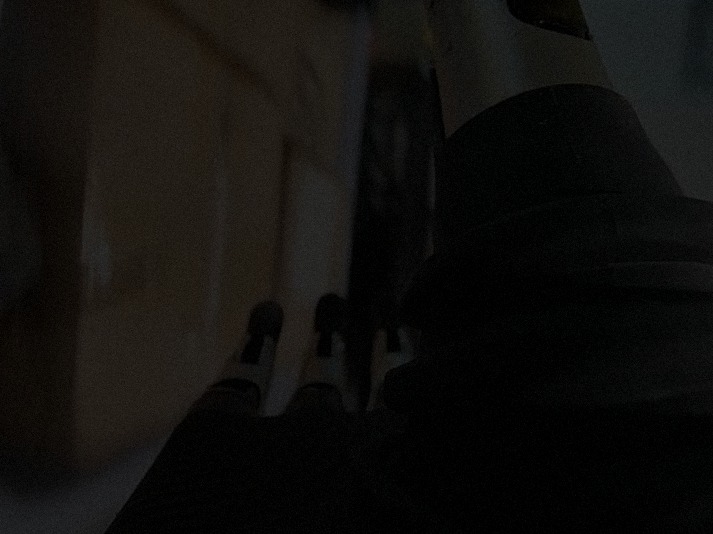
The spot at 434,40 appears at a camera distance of 9.0 cm.
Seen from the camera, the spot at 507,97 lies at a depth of 6.9 cm.
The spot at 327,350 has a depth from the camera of 15.3 cm.
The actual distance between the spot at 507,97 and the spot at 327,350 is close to 10.9 cm.
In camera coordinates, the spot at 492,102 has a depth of 7.0 cm.
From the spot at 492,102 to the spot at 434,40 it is 3.0 cm.
